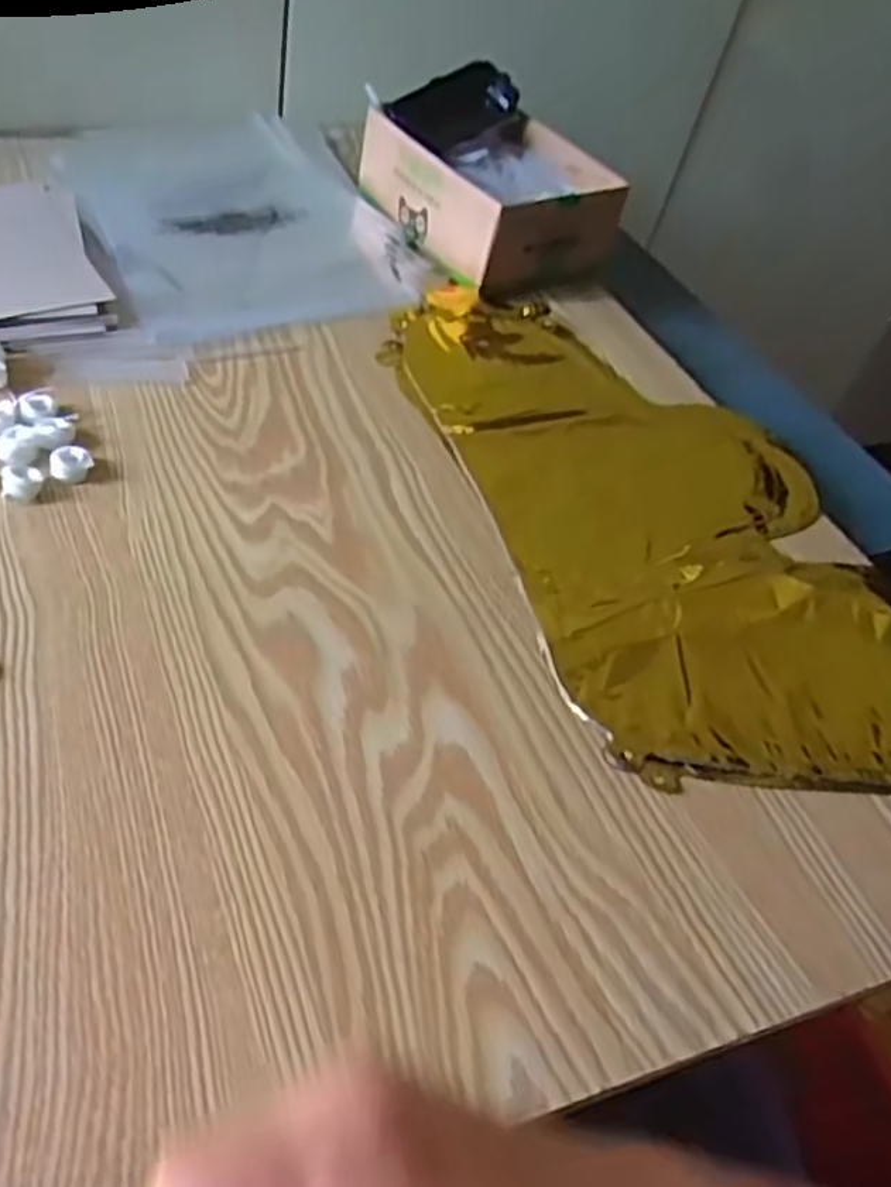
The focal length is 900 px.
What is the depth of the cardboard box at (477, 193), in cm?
68.9
